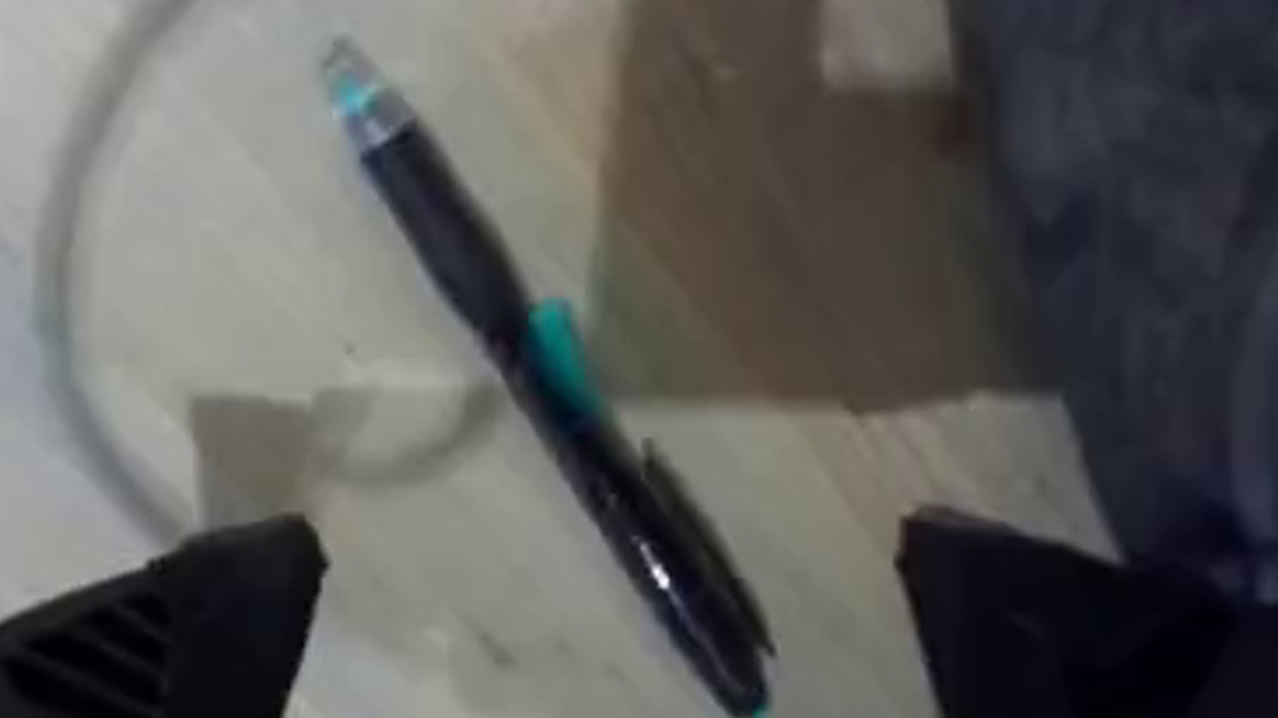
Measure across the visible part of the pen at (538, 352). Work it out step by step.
Actual size: about 14.2 cm
Edges: (337, 48), (766, 696)
Size in the image = sqrt((766 - 337)^2 + (696 - 48)^2) = 777 px
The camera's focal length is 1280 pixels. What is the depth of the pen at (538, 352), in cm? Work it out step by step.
Distance from the camera = focal length * actual size / size in the image = 1280 * 14.2 / 777 = 23.4 cm
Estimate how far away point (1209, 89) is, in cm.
14.1
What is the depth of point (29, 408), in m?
0.241
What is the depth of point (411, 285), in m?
0.227
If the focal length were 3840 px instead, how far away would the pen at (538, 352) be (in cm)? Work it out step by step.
Distance from the camera = focal length * actual size / size in the image = 3840 * 14.2 / 777 = 70.2 cm
